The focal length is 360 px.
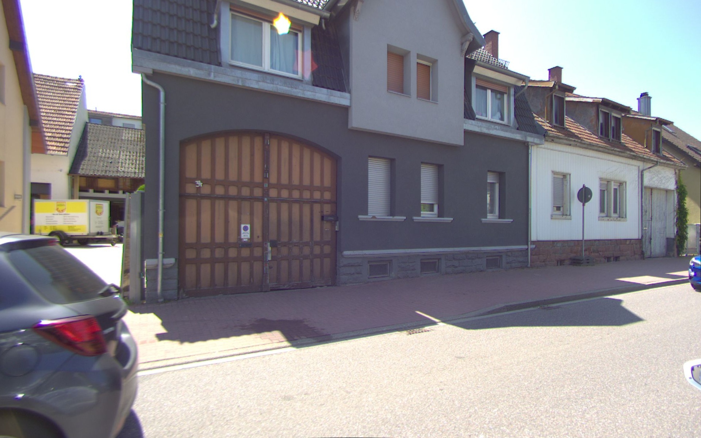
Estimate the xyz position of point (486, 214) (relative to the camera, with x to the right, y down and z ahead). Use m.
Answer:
(4.46, -0.23, 12.06)

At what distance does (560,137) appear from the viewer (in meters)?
13.3

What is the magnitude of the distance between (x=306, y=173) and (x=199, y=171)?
2389mm

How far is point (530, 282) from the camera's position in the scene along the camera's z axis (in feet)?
29.8

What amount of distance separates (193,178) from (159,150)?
84 cm

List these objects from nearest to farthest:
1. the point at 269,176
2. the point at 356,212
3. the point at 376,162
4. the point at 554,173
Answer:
1. the point at 269,176
2. the point at 356,212
3. the point at 376,162
4. the point at 554,173

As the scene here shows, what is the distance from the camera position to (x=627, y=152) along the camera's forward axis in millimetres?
15893

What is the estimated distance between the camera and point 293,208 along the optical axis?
8.54 m

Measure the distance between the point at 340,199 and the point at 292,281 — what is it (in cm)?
222

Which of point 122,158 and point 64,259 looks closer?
point 64,259

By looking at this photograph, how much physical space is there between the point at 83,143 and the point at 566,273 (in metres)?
25.5

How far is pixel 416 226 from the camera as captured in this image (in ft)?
33.2

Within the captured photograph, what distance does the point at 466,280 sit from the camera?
30.3ft

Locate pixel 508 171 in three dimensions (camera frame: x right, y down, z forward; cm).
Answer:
(525, -165, 1213)

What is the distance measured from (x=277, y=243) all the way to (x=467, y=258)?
6.08m

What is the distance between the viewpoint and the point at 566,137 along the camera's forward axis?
13.4 metres

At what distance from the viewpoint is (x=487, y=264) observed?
11829 millimetres

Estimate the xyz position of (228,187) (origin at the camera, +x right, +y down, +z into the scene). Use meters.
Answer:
(-2.71, -0.71, 7.81)

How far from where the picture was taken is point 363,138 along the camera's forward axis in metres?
9.26

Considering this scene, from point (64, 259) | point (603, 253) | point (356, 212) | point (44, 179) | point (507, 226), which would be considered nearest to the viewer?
point (64, 259)

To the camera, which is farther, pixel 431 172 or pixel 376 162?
pixel 431 172

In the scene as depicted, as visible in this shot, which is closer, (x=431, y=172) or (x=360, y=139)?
(x=360, y=139)

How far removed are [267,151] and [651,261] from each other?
15466 mm
